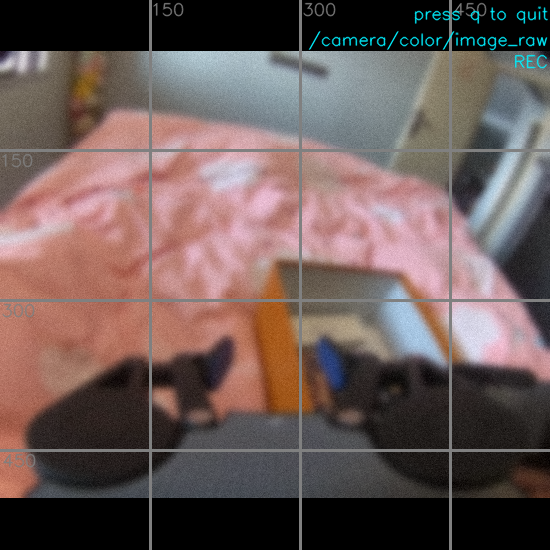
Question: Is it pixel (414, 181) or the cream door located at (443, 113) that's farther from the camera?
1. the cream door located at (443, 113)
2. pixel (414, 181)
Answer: 1

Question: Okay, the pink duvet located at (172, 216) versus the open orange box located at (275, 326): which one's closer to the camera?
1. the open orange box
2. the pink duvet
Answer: 1

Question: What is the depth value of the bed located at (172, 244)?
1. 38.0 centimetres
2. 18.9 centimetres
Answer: 1

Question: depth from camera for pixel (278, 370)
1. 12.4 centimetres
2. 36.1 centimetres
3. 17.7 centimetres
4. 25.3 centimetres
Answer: 4

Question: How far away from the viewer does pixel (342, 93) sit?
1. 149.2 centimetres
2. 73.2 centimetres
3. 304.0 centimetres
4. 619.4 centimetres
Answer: 1

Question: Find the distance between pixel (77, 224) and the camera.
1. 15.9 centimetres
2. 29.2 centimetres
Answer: 2

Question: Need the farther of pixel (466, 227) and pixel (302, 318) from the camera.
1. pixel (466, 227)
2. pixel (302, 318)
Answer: 1

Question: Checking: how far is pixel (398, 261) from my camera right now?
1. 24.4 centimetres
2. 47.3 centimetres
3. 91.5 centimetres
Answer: 2

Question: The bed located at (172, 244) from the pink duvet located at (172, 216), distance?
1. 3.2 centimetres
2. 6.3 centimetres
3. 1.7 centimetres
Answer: 2

